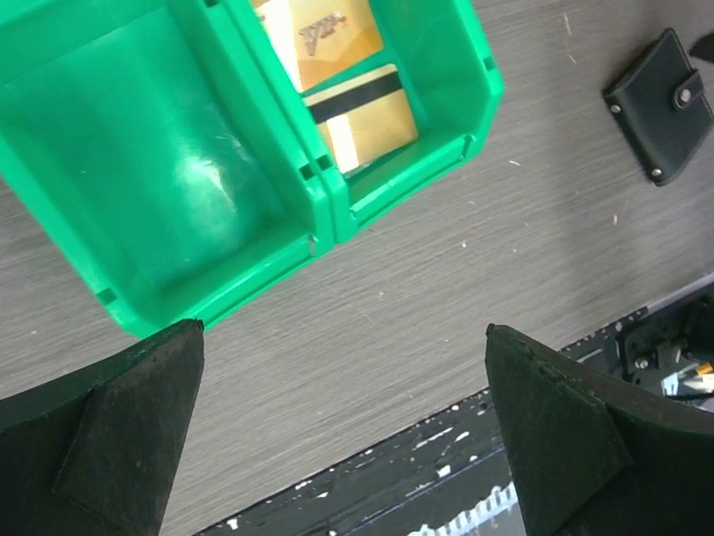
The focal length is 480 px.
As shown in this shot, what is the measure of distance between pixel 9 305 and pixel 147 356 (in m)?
0.226

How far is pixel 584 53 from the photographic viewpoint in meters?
0.386

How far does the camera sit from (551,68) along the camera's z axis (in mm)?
378

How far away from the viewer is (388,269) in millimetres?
360

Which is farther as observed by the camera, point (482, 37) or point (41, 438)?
point (482, 37)

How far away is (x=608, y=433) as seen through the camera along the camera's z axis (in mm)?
78

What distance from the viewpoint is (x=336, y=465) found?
1.232 ft

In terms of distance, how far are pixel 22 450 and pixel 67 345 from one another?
0.849 ft

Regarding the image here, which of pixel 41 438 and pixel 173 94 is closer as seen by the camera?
pixel 41 438

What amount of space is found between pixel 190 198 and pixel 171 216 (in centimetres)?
1.6

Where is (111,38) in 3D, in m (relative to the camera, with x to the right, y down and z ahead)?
(-0.138, -0.129, 0.267)

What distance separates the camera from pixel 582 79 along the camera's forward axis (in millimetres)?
390

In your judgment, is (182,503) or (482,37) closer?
(482,37)

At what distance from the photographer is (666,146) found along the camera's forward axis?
41.6cm

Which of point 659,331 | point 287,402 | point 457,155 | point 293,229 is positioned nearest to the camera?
point 293,229

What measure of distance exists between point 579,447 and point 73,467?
0.291ft

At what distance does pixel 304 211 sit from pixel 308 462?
0.202 metres

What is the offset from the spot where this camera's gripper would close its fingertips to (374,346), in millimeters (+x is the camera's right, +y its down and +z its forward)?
(17, 41, 218)

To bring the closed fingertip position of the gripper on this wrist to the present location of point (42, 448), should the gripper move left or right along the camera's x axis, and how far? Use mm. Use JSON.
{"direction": "left", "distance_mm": 43}

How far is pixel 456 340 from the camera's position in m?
0.394

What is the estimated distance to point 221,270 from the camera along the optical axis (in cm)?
29.4

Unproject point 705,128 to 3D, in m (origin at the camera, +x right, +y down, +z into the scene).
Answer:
(0.310, -0.124, 0.429)

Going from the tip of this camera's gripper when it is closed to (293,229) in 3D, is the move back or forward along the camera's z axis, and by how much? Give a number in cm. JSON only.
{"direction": "forward", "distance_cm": 14.9}

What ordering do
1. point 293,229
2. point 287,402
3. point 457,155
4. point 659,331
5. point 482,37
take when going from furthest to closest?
point 659,331, point 287,402, point 457,155, point 293,229, point 482,37

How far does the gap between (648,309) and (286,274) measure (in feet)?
1.224

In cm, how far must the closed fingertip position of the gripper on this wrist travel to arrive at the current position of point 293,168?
11.8

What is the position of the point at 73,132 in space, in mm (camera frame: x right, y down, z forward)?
(-160, -76, 268)
